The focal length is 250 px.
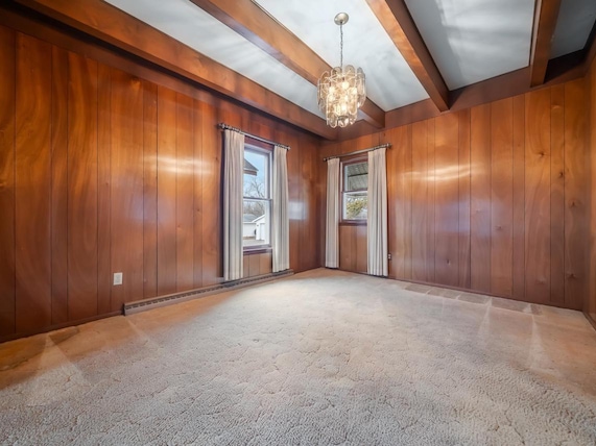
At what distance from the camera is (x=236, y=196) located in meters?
3.35

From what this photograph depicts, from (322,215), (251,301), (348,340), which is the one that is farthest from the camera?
(322,215)

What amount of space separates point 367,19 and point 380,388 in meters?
2.74

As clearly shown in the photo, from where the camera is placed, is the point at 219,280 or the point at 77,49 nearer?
the point at 77,49

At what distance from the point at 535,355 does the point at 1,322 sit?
384cm

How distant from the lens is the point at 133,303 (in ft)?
8.15

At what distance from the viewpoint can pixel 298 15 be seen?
82.9 inches

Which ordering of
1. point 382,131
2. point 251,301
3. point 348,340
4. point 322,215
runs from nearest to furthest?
1. point 348,340
2. point 251,301
3. point 382,131
4. point 322,215

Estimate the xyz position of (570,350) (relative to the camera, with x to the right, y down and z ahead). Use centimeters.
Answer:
(190, 90, 182)

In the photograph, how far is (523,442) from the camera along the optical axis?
1062 mm

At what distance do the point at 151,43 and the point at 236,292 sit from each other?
2718mm

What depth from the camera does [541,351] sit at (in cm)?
180

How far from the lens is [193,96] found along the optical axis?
2968 millimetres

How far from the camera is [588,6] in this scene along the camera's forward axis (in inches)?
80.0

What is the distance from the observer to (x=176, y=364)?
1583 mm

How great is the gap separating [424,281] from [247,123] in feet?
11.1

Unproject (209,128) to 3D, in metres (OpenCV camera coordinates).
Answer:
(-1.12, -1.18, 3.13)

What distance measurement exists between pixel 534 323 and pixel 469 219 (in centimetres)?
136

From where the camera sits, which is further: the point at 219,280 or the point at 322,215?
the point at 322,215

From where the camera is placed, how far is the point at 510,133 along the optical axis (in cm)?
300

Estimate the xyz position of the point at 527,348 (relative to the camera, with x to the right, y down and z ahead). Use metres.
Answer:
(1.63, 0.89, 1.84)

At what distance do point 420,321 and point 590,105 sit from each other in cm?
259

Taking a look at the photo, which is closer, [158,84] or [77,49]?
[77,49]
